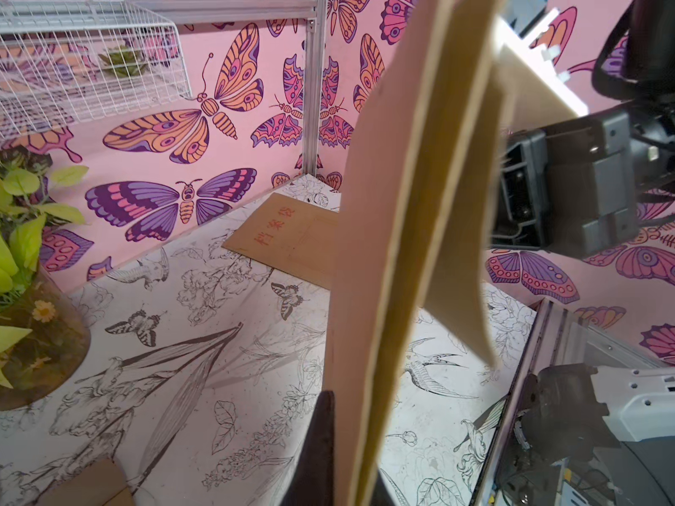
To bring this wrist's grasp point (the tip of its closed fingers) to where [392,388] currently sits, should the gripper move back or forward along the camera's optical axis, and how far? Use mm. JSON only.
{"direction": "back", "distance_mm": 38}

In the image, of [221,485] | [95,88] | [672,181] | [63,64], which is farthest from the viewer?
[95,88]

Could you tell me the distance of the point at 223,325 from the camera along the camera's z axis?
0.528 metres

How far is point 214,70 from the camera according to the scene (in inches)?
22.69

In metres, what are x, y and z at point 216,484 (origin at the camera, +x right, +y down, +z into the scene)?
(-0.158, 0.284, 0.377)

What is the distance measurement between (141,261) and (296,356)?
38.6 cm

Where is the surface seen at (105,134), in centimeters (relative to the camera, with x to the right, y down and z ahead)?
(-40.2, -19.3, 49.0)

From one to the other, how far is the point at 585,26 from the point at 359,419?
617mm

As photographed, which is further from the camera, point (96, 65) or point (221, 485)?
point (96, 65)

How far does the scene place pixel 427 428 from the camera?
45.1cm

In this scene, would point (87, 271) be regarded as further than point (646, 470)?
Yes

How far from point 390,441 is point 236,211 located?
59.4cm

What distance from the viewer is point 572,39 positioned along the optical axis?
0.431 meters

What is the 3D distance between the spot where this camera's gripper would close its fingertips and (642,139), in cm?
21.8

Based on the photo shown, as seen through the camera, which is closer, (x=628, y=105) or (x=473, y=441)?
(x=628, y=105)

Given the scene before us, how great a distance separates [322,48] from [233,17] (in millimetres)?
248

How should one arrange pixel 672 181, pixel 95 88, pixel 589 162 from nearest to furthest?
pixel 589 162 < pixel 672 181 < pixel 95 88

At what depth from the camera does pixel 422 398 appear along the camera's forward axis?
0.480 metres

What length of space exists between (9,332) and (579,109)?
48.1 centimetres

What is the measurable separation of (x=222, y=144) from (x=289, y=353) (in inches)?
18.73

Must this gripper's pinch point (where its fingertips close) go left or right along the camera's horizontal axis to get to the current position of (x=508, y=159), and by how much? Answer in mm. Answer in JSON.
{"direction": "right", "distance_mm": 99}

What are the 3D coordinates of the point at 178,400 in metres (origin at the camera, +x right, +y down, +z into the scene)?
(-0.242, 0.210, 0.438)

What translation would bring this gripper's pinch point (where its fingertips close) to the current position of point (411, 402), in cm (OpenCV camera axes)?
(12.2, 18.3, 37.8)

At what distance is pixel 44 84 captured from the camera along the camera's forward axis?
407 millimetres

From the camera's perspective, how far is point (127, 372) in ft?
1.495

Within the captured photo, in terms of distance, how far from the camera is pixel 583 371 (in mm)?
373

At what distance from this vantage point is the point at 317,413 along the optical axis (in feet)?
0.271
